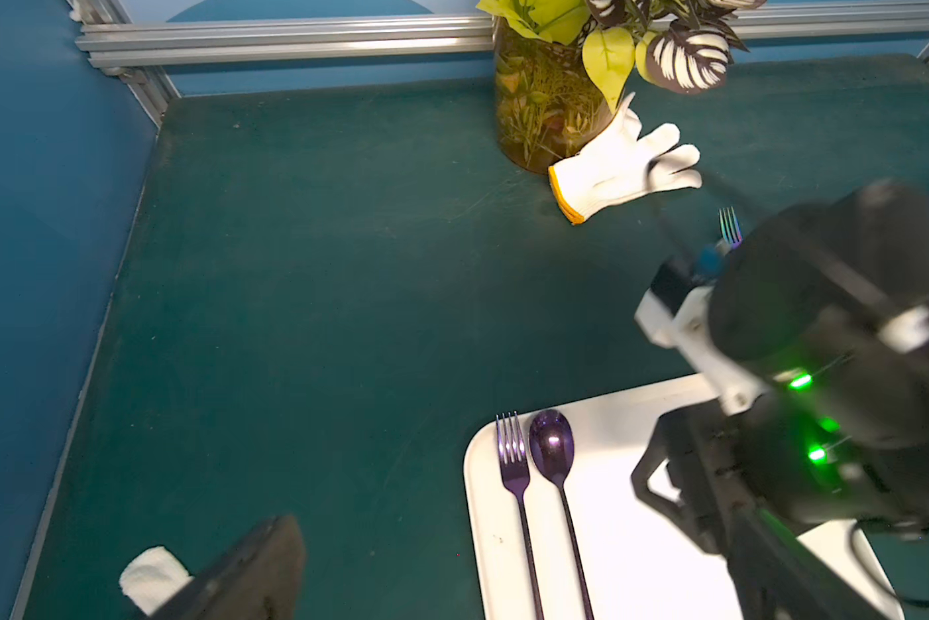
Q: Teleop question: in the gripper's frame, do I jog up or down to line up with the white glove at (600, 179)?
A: Down.
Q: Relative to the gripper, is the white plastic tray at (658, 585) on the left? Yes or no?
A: No.
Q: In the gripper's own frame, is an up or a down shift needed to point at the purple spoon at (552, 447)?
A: Down.
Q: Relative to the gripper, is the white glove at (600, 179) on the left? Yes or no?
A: No.
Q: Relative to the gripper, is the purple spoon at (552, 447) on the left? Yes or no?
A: No.
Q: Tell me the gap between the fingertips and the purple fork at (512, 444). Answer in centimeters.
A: ~29.2 cm.
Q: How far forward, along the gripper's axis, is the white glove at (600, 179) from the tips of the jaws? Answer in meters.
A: ~0.428 m.
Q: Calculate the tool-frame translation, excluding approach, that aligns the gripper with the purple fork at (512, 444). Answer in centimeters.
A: Left by 0.2 cm and down by 20.6 cm.
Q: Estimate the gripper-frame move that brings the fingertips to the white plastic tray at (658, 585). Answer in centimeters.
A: Right by 10.8 cm, down by 26.7 cm and forward by 13.6 cm.
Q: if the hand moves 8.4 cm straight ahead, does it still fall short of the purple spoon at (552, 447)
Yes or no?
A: Yes.
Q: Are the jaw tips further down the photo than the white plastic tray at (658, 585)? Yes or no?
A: No.
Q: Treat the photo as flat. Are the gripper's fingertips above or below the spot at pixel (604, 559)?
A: Above.
